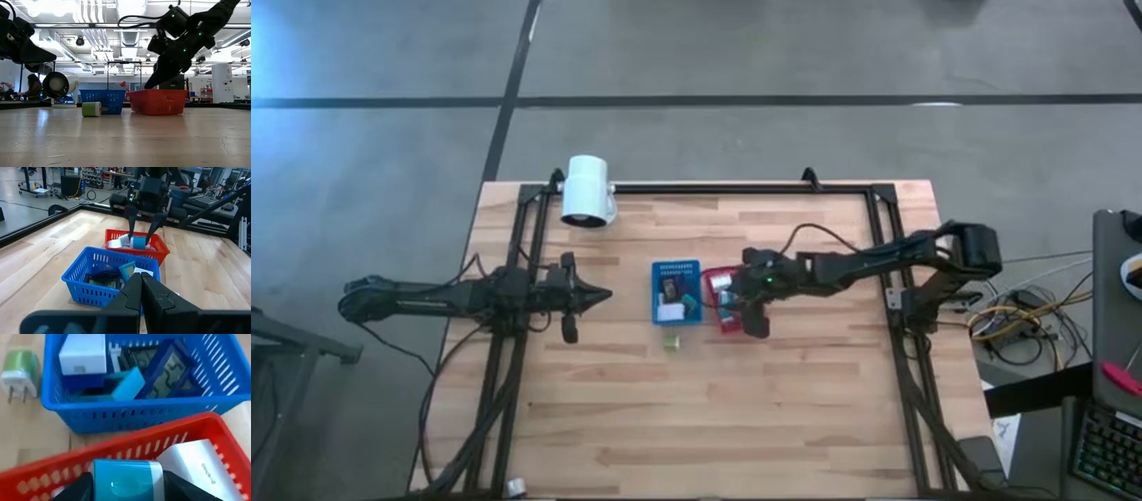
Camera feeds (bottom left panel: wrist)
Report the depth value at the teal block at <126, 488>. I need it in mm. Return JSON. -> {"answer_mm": 101}
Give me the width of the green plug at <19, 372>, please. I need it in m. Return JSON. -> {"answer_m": 0.035}
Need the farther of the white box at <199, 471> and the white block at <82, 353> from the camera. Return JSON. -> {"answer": "white block"}
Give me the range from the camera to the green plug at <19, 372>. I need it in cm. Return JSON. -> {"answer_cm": 18.6}
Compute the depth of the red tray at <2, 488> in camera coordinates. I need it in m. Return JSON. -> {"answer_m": 0.122}
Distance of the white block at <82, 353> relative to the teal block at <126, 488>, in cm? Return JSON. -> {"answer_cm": 10.9}
